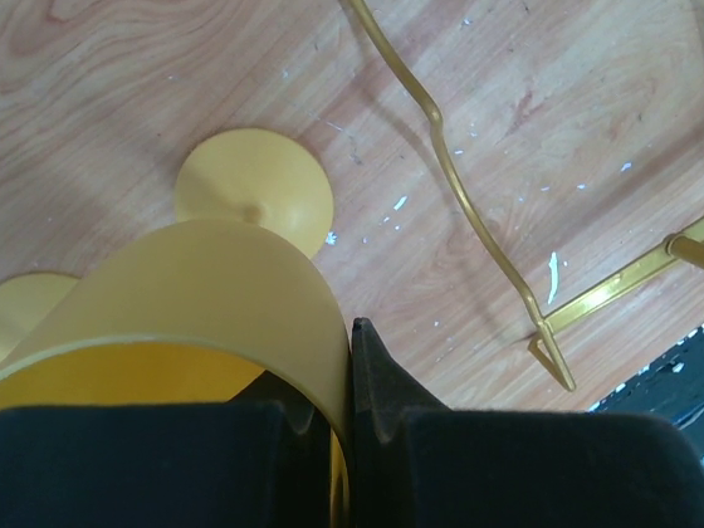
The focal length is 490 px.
> What's the camera's distance to pixel (335, 248), in centimeters? Reply in plain English.
In this image, the depth of pixel (335, 248) is roughly 25.6cm.
> Guess how far pixel (309, 277) is from the lens. [centimeters] Reply in plain English.
The photo places pixel (309, 277) at a depth of 12.5cm.
> Judging from the image, how far is pixel (351, 283) from pixel (597, 407), in centimeters? Reply in plain English.
Straight-line distance, pixel (351, 283) to pixel (597, 407): 20.8cm.
> If you measured straight from pixel (156, 127) to pixel (335, 248) with a ruler, what would you get, in centimeters? Reply in plain English.
The segment joining pixel (156, 127) and pixel (335, 248) has a length of 10.2cm.
> Looking at this photo, is pixel (597, 407) or pixel (304, 19) farther from where the picture was taken? Reply in plain English.
Of pixel (597, 407) and pixel (304, 19), the one farther from the camera is pixel (597, 407).
> hey which is further back, pixel (351, 283) or pixel (156, 127)
Reply in plain English.
Between pixel (351, 283) and pixel (156, 127), the more distant from the lens is pixel (351, 283).
> Tell me if pixel (326, 115) is beyond 10cm from the camera.
yep
